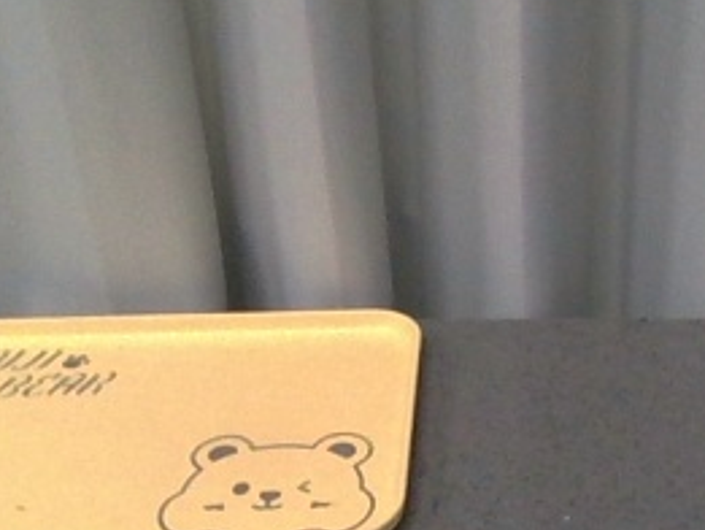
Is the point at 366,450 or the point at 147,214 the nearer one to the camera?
the point at 366,450

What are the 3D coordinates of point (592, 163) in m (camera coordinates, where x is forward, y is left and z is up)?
(0.697, -0.157, 0.066)

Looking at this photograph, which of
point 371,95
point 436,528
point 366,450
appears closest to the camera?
point 436,528

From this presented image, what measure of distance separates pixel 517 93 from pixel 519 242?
9.8 cm

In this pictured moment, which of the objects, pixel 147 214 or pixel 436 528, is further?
pixel 147 214

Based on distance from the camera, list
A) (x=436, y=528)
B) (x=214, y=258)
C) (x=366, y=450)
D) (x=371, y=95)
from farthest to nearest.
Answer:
(x=214, y=258), (x=371, y=95), (x=366, y=450), (x=436, y=528)

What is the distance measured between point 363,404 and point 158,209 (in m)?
0.192

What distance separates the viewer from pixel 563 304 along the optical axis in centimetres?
73.1

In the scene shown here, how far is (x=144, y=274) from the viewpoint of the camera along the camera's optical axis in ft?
2.397

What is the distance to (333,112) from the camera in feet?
2.220

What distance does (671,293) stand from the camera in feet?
2.315

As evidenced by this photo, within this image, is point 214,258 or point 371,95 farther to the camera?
point 214,258

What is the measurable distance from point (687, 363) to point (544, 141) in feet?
0.540

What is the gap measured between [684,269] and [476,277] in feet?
0.457

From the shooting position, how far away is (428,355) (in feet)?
2.240

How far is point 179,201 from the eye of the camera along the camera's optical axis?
0.718m

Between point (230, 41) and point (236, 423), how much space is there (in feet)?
0.755

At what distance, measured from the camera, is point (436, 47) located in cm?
67.6

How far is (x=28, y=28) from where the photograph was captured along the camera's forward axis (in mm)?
660

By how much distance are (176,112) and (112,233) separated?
87 millimetres

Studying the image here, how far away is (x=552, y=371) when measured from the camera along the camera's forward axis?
2.132 feet

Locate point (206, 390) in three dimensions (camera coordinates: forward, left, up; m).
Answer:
(0.657, 0.085, -0.075)

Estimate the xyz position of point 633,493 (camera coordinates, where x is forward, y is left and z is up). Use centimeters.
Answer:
(52.6, -14.2, -11.6)
